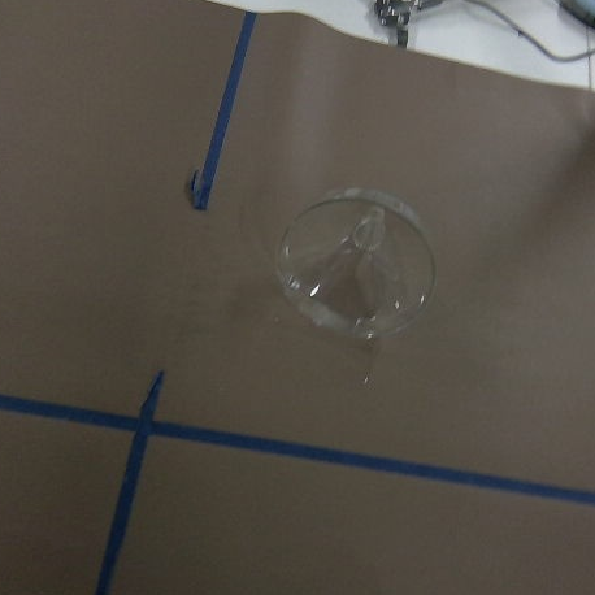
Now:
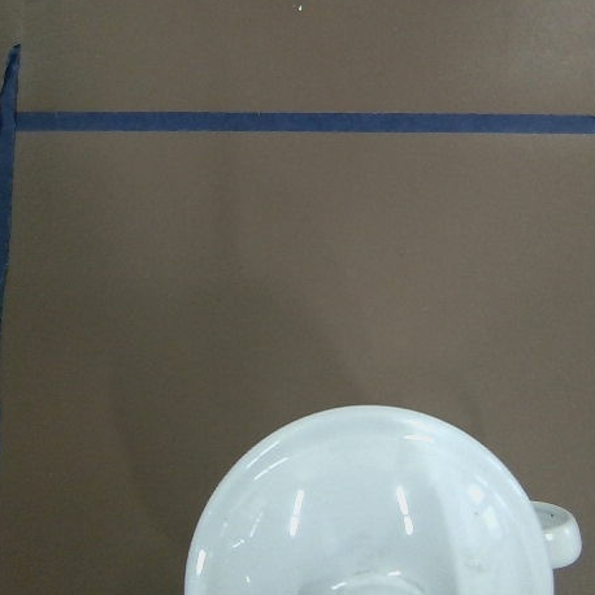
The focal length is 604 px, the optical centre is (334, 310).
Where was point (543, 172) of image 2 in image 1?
[521, 523]
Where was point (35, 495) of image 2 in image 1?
out of view
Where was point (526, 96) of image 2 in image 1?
[512, 466]
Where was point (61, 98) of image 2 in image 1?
[191, 413]
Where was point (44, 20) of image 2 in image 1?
[189, 354]
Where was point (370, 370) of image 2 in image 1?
out of view
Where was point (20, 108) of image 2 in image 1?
[158, 416]
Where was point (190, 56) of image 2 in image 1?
[288, 399]
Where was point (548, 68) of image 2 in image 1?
[527, 448]
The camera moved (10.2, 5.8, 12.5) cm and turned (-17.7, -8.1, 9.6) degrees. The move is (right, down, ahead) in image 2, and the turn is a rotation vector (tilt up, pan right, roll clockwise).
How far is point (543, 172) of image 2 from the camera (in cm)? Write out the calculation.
Same point in image 1: (521, 523)
Lens distortion: small
Corrected for the turn = (521, 523) rotated by (17.7, 8.1, -9.6) degrees = (625, 294)
Disparity in y = 294 - 172 = 122 px
Pixels from centre = 294 - 310 = -16 px
Depth = (focal length * move down - pixels from centre * move ahead) / disparity = (604 * 5.8 - (-16) * 12.5) / 122 = (3503.2 - (-200)) / 122 = 3703.2 / 122 = 30.4 cm
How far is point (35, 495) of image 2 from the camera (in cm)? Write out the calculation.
Same point in image 1: out of view, so can't triangulate
Depth by eye ~ 29.0 cm
